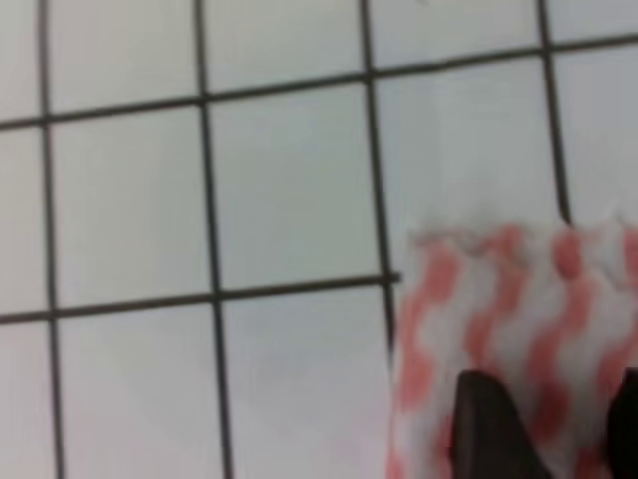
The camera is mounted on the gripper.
> What distance separates the table at pixel (280, 200) from the camera (m)? Just the number.
0.141
> Estimate the distance from the camera to the spot at (488, 197). (in m) Just the number.
0.136
> Camera-to-spot at (361, 387) range (m)? Just the number.
0.135
> Tell me the distance between the camera and the spot at (335, 273). (in m) Just the number.
0.137
